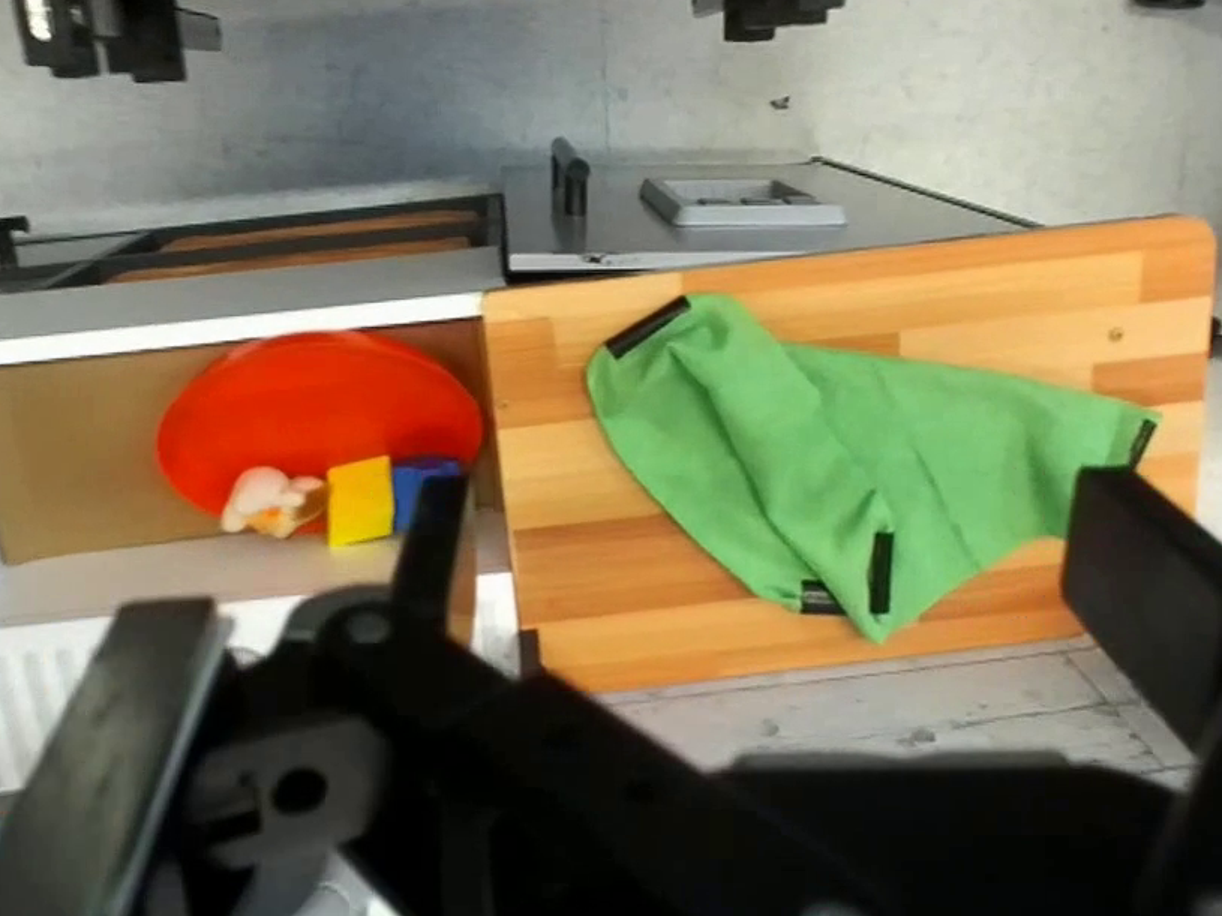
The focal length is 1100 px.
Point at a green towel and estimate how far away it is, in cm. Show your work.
Location: (873, 435)
Edges: (816, 612), (883, 355)
Apparent size = √((883 − 816)² + (612 − 355)²) = 266 px
Real size ≈ 15.3 cm
Distance from the camera = focal length × real size ÷ apparent size = 1100 × 15.3 ÷ 266 = 63.3 cm
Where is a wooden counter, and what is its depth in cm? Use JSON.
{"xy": [590, 600], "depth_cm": 63.0}
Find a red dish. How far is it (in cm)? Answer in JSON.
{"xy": [314, 408], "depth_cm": 65.2}
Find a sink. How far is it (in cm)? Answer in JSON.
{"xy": [65, 586], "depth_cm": 66.3}
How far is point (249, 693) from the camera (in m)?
0.110
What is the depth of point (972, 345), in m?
0.597
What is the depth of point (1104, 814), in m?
0.095
